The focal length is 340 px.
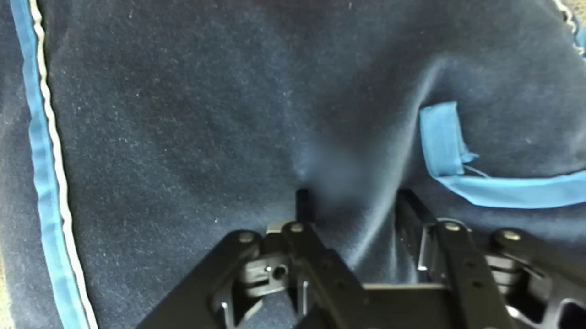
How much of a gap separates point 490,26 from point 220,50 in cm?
12.7

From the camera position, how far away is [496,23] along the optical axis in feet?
0.510

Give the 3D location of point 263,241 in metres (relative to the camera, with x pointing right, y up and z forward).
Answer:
(-0.012, -0.028, 0.123)

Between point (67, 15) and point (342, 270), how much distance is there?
191 mm

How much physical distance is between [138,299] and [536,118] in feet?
0.676

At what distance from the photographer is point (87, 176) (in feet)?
0.552

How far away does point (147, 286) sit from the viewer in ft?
0.533

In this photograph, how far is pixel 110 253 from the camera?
0.537ft

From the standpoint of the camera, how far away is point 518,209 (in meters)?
0.154

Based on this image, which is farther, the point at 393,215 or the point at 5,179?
the point at 5,179

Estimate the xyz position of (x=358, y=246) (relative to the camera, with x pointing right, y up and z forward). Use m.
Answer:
(0.030, -0.037, 0.156)

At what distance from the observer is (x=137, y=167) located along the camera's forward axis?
0.164 meters

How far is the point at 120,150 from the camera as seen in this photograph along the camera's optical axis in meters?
0.165

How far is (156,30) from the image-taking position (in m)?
0.166

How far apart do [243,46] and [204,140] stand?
0.161 ft

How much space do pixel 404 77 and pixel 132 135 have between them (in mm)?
133

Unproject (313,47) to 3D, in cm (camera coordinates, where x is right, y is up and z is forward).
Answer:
(0.9, 5.7, 16.0)

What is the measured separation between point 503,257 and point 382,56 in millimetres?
100

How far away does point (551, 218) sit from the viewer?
0.502ft

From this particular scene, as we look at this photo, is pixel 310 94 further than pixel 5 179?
No
